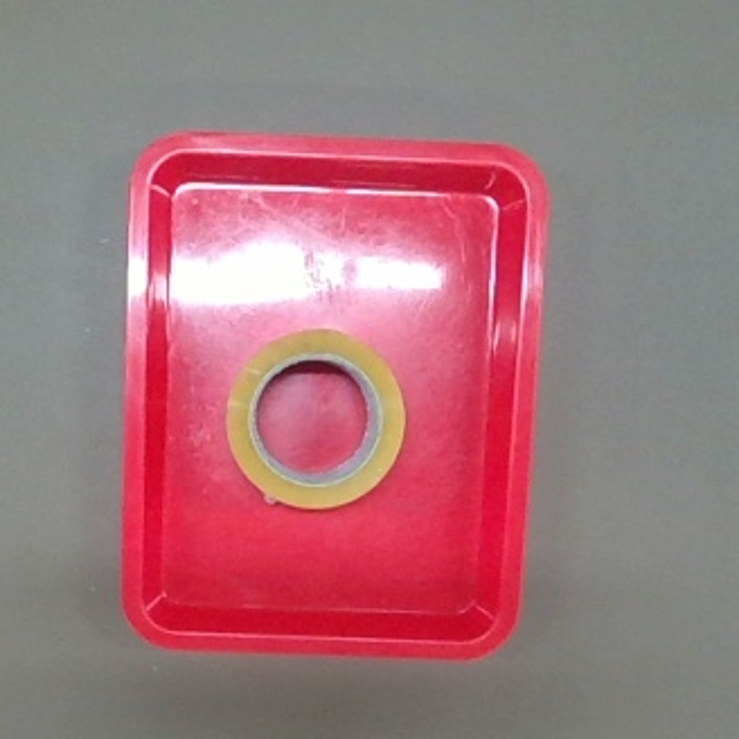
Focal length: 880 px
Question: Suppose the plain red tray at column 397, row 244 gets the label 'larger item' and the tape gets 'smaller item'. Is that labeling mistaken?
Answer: no

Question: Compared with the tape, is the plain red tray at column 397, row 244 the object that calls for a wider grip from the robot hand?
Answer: yes

